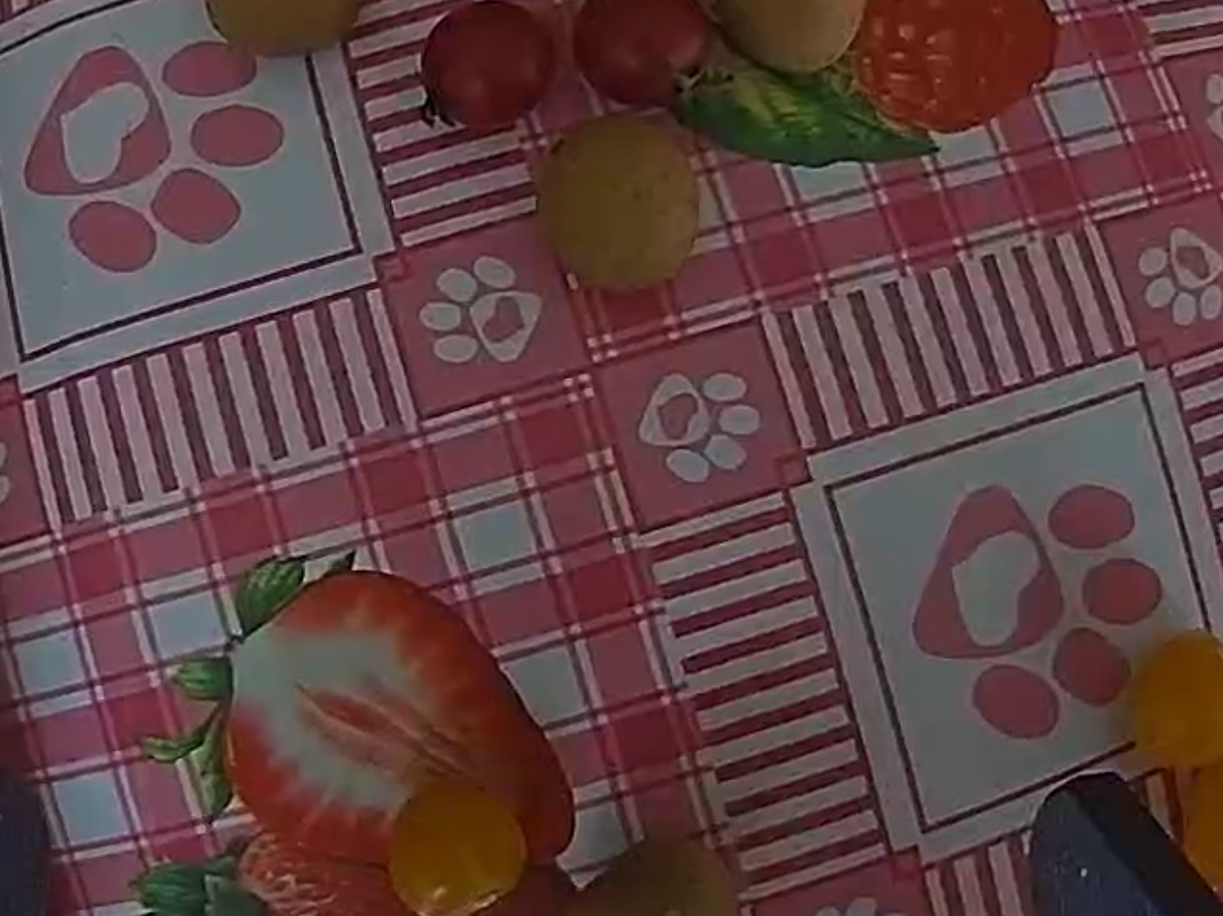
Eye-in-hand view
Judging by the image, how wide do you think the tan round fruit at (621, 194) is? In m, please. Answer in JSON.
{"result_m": 0.026}

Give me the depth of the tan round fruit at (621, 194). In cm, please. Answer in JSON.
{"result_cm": 18.5}

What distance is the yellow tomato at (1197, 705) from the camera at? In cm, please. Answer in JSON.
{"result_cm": 17.3}

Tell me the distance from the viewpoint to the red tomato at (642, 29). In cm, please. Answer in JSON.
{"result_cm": 18.7}

